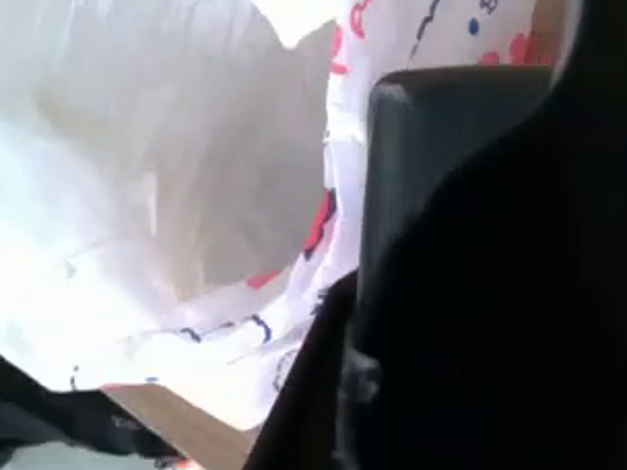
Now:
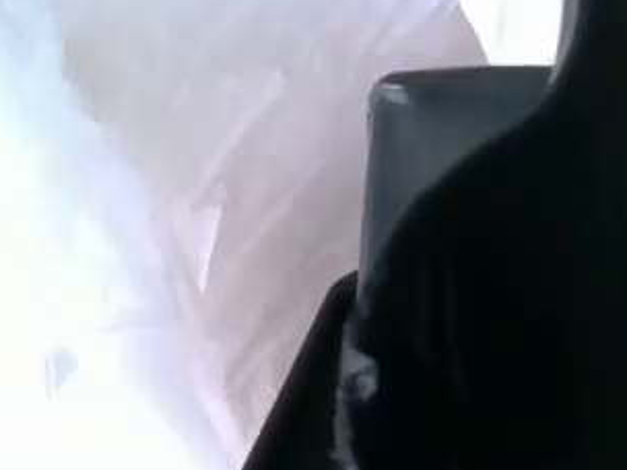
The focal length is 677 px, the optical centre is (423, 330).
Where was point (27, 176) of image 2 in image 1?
[33, 178]
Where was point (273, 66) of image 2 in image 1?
[164, 80]
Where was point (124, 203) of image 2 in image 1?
[88, 182]
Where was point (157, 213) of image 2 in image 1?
[110, 184]
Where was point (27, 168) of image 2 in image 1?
[32, 174]
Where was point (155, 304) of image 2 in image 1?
[117, 232]
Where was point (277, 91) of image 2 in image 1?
[171, 95]
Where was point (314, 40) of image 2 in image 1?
[184, 57]
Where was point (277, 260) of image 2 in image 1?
[197, 199]
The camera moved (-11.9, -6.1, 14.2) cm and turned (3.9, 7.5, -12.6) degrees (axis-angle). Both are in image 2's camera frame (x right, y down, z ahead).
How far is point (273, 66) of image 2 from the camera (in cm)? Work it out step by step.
Match in image 1: (164, 80)
Lens distortion: small
Without the rotation = (164, 80) rotated by (-3.9, -7.5, 12.6) degrees = (125, 58)
Shift in x = 125 − 273 = -148 px
Pixels from centre = 125 − 423 = -298 px
Depth = (focal length × move right − pixels from centre × move ahead) ÷ shift = (677 × (-11.9) − (-298) × 14.2) ÷ (-148) = (-8056.3 − (-4231.6)) ÷ (-148) = -3824.7 ÷ (-148) = 25.8 cm
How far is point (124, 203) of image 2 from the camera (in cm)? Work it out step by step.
Match in image 1: (88, 182)
Lens distortion: small
Without the rotation = (88, 182) rotated by (-3.9, -7.5, 12.6) degrees = (16, 137)
Shift in x = 16 − 124 = -108 px
Pixels from centre = 16 − 423 = -407 px
Depth = (focal length × move right − pixels from centre × move ahead) ÷ shift = (677 × (-11.9) − (-407) × 14.2) ÷ (-108) = (-8056.3 − (-5779.4)) ÷ (-108) = -2276.9 ÷ (-108) = 21.1 cm
